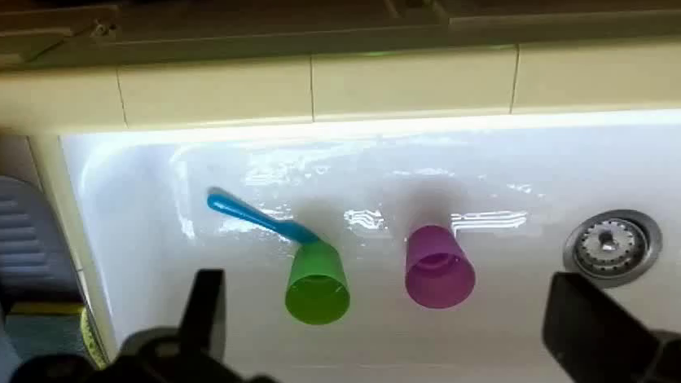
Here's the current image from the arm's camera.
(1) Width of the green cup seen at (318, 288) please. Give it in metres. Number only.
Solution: 0.072
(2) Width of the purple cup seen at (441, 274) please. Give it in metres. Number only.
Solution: 0.069
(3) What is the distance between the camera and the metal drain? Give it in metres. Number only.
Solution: 0.716
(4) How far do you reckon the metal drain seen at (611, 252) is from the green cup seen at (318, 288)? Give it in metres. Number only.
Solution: 0.353
